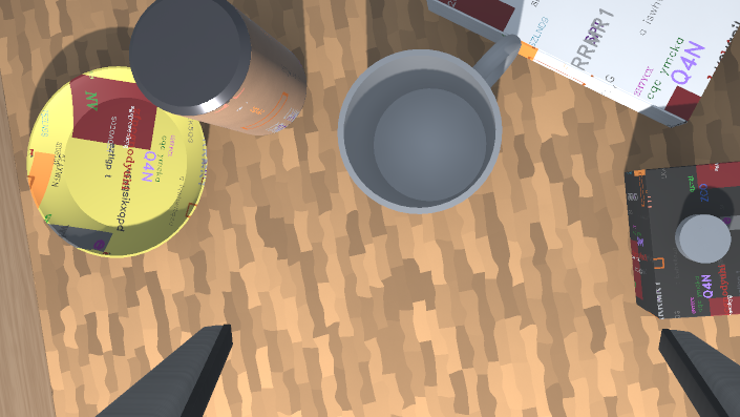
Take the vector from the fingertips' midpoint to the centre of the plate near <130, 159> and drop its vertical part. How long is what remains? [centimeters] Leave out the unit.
24.5
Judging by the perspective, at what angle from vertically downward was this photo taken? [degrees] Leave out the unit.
9
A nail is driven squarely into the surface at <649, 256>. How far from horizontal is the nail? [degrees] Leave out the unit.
1
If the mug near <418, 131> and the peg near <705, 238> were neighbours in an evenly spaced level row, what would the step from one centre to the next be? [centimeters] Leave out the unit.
16.8
